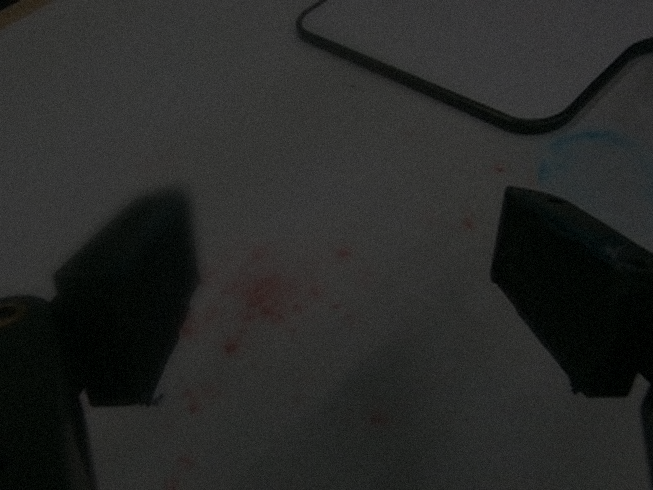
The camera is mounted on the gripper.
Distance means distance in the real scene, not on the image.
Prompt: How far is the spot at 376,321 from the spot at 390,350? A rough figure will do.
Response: 11 mm.

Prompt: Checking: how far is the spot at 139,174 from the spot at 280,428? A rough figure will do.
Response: 134 mm.

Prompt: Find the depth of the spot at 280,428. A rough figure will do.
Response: 128 mm.

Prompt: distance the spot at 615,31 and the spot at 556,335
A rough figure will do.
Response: 180 mm.

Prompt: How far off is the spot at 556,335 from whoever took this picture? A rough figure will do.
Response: 88 mm.

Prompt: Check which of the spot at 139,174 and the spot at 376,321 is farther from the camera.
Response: The spot at 139,174.

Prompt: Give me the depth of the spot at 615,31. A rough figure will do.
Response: 199 mm.

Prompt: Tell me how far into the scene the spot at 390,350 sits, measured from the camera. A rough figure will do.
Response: 136 mm.

